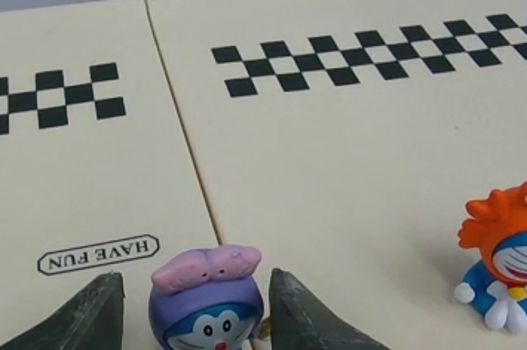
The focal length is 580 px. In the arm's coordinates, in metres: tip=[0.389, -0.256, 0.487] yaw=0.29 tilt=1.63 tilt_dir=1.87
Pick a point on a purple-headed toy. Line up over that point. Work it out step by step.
Purple-headed toy: at (207, 307)
Spot straight below the gripper: (193, 286)
Gap right in the picture ≈ 0.004 m
Gap up in the picture ≈ -0.012 m
Picture right, in the arm's axes = (cos(yaw), sin(yaw)) = (cos(0.29), sin(0.29)) = (0.958, 0.286)
Picture up, in the arm's axes = (-sin(yaw), cos(yaw)) = (-0.286, 0.958)
Move = gap right · picture right + gap up · picture up = 0.004 · (0.958, 0.286) + (-0.012) · (-0.286, 0.958) = (0.007, -0.010) m
New position = tip + move = (0.389, -0.256) + (0.007, -0.010) = (0.396, -0.266) m
Distance to move = √(0.007² + (-0.010)²) = 0.012 m
Lined up before moving (within 0.02 m)? 0.012 < 0.02, so yes
